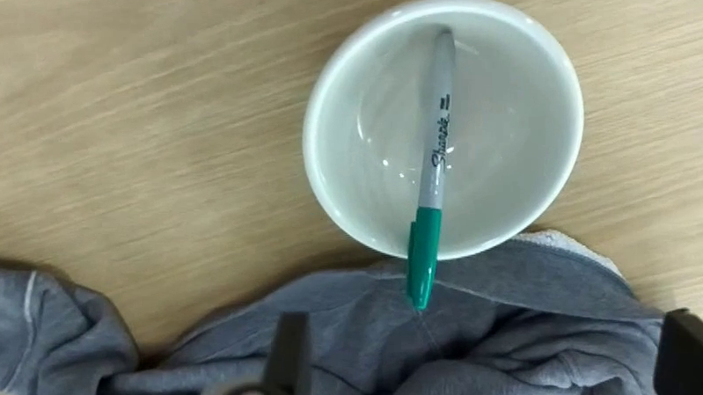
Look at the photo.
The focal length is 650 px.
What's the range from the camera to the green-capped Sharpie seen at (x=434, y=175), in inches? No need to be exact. about 13 in
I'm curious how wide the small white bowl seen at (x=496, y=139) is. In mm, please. about 129 mm
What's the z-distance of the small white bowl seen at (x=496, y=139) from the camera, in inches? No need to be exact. about 14 in
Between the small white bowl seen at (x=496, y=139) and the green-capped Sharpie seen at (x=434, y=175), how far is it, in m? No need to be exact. about 0.05 m
